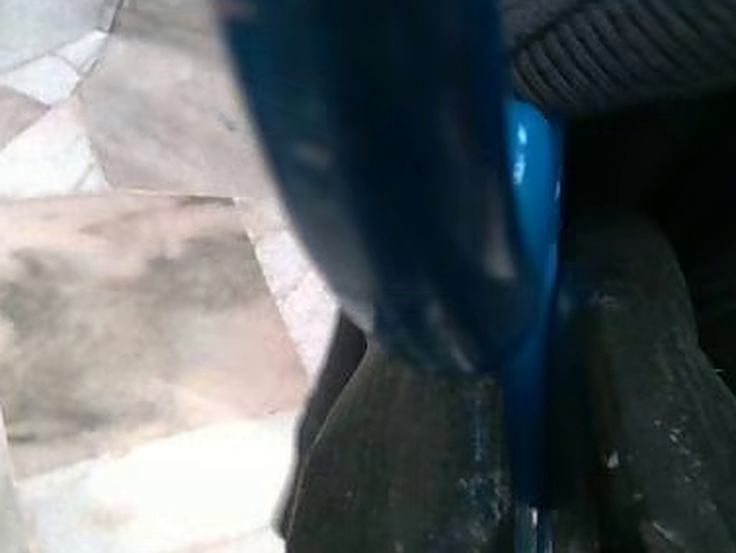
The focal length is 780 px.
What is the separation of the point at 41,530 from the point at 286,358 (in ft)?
0.93

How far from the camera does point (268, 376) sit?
875 millimetres

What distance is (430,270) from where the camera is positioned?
77 millimetres

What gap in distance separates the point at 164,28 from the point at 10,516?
0.67m

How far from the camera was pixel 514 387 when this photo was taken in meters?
0.07

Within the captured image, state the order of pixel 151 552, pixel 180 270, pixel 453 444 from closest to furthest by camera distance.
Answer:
pixel 453 444 → pixel 151 552 → pixel 180 270

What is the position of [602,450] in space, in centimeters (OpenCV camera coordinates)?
(1.9, 1.4, 6.3)

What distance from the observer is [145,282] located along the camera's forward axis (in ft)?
3.06

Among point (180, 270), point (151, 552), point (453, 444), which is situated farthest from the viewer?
point (180, 270)

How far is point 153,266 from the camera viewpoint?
37.12 inches

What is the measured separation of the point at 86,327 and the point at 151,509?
221 millimetres

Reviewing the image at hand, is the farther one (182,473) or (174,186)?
(174,186)

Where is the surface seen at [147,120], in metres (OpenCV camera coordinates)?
(-0.286, -0.205, 1.048)

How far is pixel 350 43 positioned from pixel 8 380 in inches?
35.18

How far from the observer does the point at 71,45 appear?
1123 millimetres

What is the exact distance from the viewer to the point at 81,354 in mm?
898

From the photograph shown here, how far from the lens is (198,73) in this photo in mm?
1083

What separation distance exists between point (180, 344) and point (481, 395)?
857 millimetres

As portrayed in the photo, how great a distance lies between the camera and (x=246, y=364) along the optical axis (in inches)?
34.73

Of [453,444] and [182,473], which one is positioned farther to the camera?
[182,473]

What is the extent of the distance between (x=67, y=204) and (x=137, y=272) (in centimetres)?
14.0

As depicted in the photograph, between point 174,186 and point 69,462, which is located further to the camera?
point 174,186

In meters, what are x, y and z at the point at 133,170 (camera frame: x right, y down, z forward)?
(-0.291, -0.133, 1.009)
